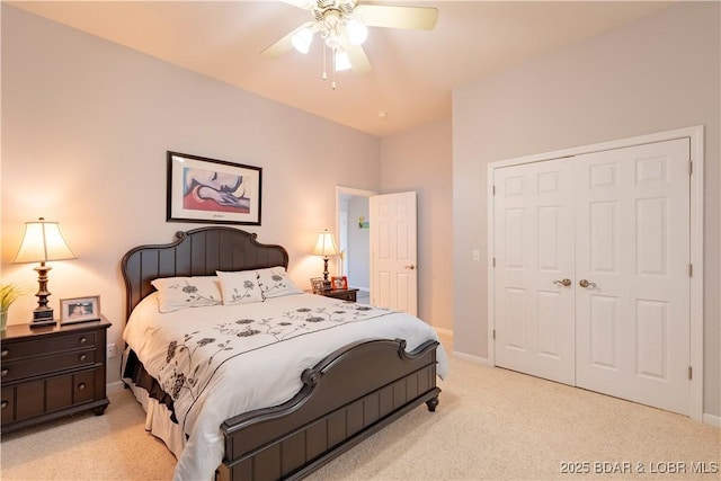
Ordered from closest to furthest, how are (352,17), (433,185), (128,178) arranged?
(352,17)
(128,178)
(433,185)

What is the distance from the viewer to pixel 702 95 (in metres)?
2.35

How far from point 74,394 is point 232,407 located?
1.66 metres

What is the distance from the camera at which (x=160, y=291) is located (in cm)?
278

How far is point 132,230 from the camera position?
298cm

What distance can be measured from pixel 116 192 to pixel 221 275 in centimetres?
111

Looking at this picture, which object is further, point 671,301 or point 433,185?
point 433,185

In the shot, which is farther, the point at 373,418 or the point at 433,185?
the point at 433,185

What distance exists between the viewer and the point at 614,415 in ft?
8.07

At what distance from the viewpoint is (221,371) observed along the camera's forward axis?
158cm

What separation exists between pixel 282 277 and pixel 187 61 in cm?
223

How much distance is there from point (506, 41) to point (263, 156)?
2.66 meters

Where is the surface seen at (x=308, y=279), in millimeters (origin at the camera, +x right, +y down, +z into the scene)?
(-671, 505, 4348)

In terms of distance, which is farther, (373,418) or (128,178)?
(128,178)

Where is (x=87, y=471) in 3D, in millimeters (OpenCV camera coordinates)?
(-1503, 1270, 1866)

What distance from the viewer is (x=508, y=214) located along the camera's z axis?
330 cm

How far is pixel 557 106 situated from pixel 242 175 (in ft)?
10.3

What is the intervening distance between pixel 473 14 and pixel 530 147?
4.22ft

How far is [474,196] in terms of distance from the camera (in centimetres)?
355

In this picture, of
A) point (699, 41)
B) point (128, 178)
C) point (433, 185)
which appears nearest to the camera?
point (699, 41)

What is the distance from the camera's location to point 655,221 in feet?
8.31

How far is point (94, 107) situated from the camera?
2779mm

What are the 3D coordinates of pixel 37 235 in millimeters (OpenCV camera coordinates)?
(-2228, -31, 2342)
